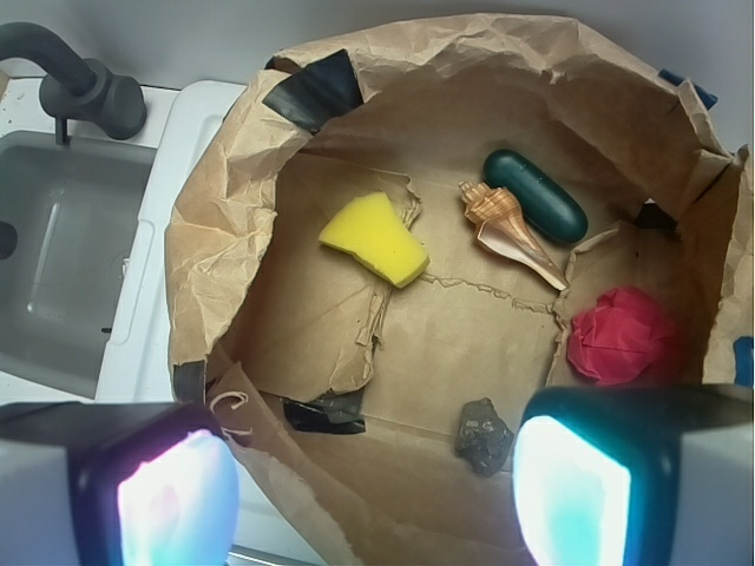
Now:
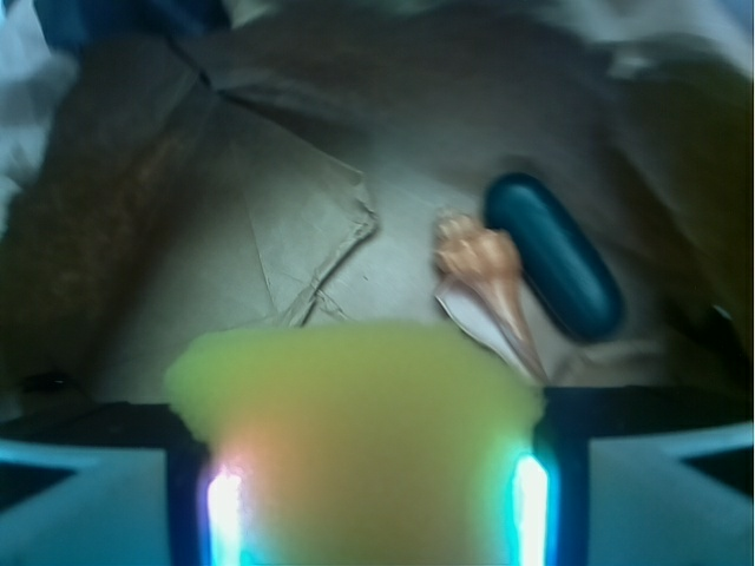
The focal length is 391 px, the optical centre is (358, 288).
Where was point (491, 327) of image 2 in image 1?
[513, 248]
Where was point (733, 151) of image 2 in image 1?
[620, 105]
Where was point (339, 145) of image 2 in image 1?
[378, 163]
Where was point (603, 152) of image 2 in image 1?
[548, 125]
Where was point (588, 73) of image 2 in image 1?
[531, 84]
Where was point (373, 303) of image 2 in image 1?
[432, 259]
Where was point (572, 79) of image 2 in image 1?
[522, 89]
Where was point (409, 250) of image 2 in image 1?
[444, 218]
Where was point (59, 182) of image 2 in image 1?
hidden
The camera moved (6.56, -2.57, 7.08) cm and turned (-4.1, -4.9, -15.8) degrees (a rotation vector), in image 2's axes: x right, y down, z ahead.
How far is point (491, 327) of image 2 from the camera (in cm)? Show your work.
Match in image 1: (513, 248)
Lens distortion: small
Corrected for the turn = (513, 248) rotated by (4.1, 4.9, 15.8) degrees = (563, 268)
Shift in x = 563 - 491 = 72 px
Pixels from centre = 563 - 358 = 205 px
Depth = (focal length * move right - pixels from centre * move ahead) / shift = (391 * 6.56 - 205 * 7.08) / 72 = (2564.96 - 1451.4) / 72 = 1113.56 / 72 = 15.5 cm
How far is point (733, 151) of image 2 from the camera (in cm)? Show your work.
Match in image 1: (620, 105)
Lens distortion: too large to triangulate
Estimated depth: about 8.6 cm
